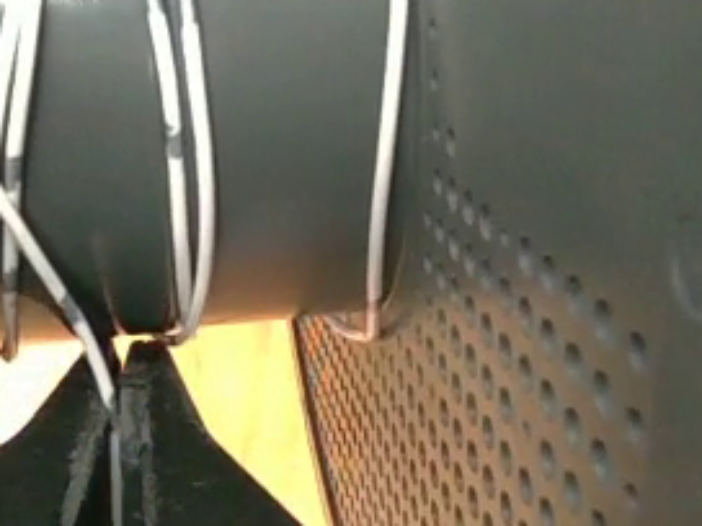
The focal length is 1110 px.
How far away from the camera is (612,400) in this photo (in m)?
0.067

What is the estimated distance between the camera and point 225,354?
14.68 inches

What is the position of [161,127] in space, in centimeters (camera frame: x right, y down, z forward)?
(-1.8, -1.3, 10.5)

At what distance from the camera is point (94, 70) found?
102 millimetres

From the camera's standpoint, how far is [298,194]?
0.365 ft

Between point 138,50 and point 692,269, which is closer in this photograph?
point 692,269

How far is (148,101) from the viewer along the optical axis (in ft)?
0.341

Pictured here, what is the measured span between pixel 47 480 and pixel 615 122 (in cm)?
5.7

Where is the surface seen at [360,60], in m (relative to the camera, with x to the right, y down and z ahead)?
(0.000, -0.019, 0.106)

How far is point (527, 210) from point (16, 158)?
50 mm

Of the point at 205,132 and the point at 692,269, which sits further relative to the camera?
the point at 205,132

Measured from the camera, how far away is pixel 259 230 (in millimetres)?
113

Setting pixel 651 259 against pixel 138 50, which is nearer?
pixel 651 259

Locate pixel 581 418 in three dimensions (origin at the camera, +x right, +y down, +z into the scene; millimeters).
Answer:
(14, 10, 72)

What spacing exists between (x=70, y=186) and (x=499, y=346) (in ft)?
0.148

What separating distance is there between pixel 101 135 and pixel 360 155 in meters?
0.025

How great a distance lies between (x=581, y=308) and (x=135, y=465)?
0.155ft

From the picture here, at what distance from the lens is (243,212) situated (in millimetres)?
111

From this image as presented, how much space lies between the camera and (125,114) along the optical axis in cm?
10.4

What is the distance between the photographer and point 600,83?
6.4cm
